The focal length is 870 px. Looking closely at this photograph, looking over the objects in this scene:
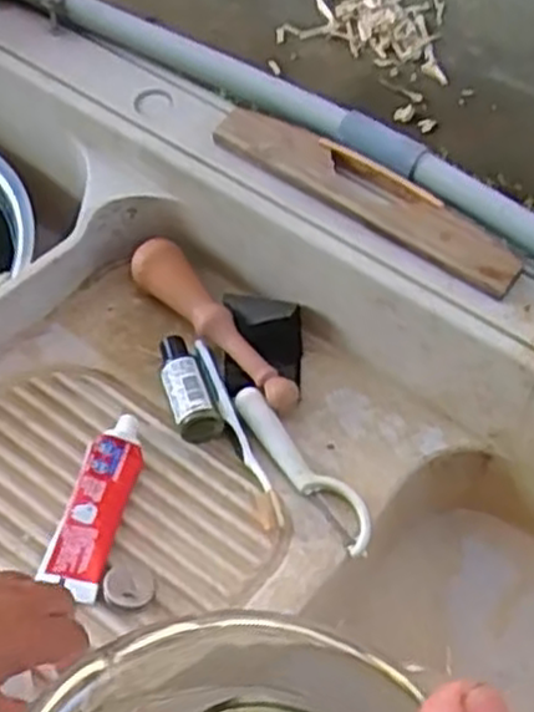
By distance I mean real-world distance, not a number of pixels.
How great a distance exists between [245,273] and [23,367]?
0.196 meters

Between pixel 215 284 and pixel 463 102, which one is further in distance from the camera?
pixel 463 102

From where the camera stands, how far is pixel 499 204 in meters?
0.633

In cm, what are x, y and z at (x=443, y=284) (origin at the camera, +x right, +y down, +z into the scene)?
(12.7, -5.1, 62.7)

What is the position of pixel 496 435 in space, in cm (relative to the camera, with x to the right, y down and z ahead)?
(17.8, 6.1, 66.6)

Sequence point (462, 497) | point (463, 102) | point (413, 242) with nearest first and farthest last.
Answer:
point (413, 242) → point (462, 497) → point (463, 102)

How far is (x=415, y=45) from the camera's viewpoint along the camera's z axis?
7.018ft

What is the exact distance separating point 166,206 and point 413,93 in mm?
1479

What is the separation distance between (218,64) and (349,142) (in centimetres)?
12.8

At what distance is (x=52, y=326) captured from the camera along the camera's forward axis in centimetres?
74.5

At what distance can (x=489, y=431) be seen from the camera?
2.198 ft

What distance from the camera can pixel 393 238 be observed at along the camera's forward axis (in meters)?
0.640

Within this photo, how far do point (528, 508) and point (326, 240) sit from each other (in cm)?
27.6

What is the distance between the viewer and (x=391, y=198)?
661 mm

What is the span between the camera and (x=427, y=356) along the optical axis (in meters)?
0.653

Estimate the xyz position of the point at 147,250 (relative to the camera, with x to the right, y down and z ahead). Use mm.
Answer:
(-98, -86, 738)

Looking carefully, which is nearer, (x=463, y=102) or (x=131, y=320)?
(x=131, y=320)

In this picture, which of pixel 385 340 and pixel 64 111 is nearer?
pixel 385 340

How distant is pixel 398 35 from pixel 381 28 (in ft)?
0.157

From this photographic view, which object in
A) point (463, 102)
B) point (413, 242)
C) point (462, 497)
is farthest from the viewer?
point (463, 102)

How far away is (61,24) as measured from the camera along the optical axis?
31.16 inches

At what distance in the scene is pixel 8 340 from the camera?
28.39 inches

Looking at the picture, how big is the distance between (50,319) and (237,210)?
18.6 cm
